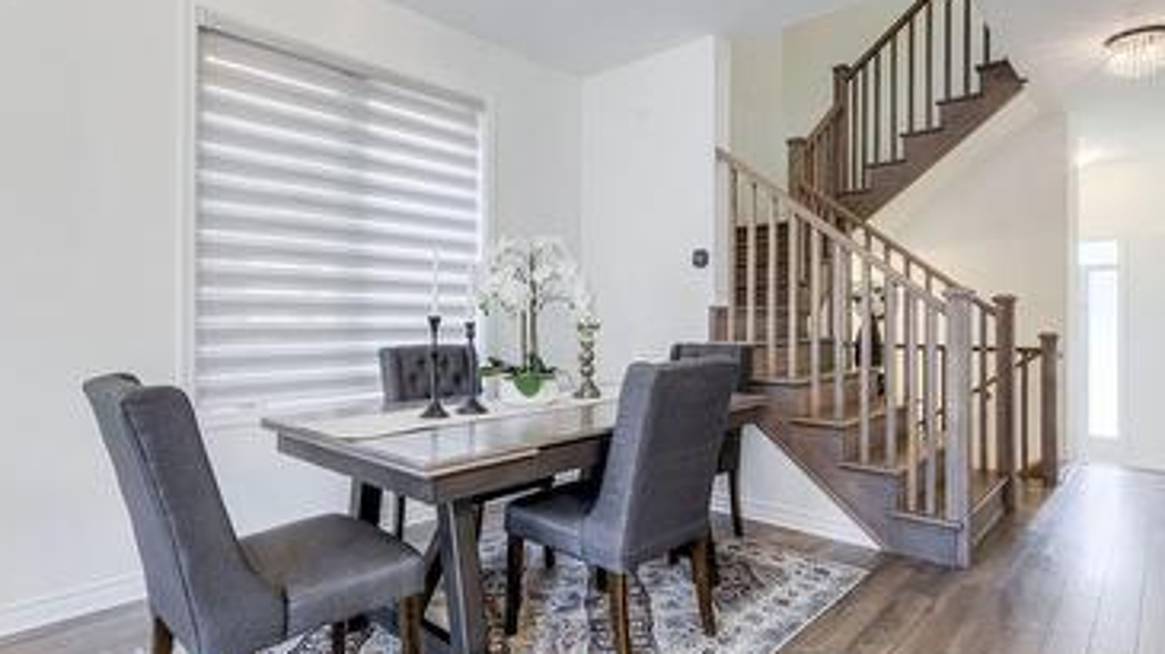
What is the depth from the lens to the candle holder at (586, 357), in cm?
290.0
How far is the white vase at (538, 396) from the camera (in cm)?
274.2
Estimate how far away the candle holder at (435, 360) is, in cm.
235.1
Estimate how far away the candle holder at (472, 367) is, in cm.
249.4
